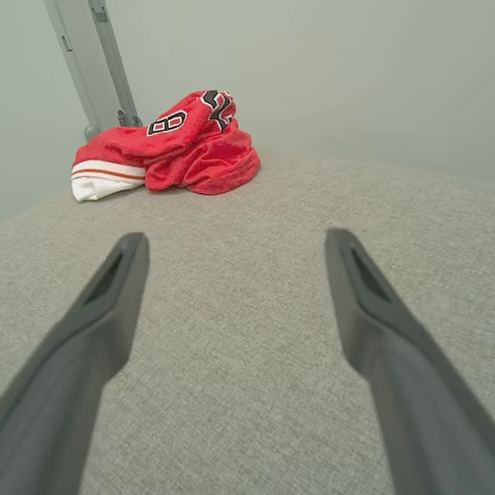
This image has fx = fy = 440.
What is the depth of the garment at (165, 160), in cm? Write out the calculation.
Actual size ≈ 18.7 cm
Edges: (78, 199), (239, 129)
Size in pixels = sqrt((239 - 78)^2 + (199 - 129)^2) = 176 px
Depth = focal length * actual size / size in pixels = 440 * 18.7 / 176 = 46.8 cm
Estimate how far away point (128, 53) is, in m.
1.06
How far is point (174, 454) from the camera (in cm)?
21.2
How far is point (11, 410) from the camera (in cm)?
6.4
